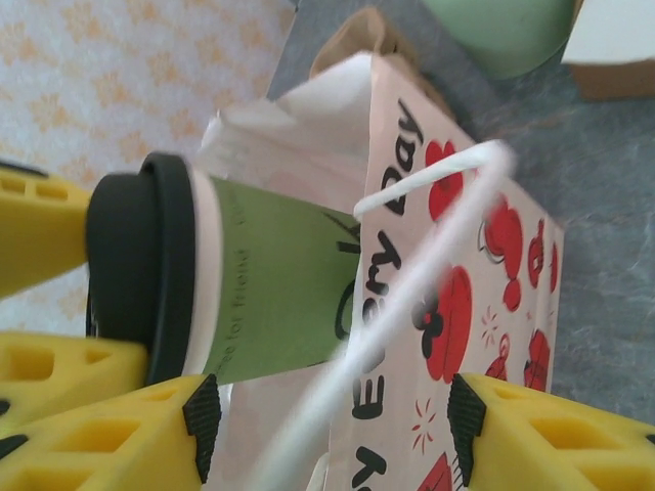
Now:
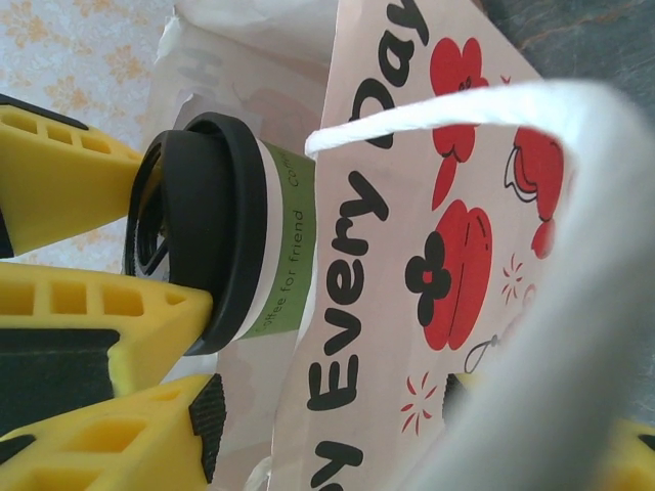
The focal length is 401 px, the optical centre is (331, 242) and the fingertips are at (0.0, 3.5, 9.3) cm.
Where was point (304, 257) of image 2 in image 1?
[329, 297]
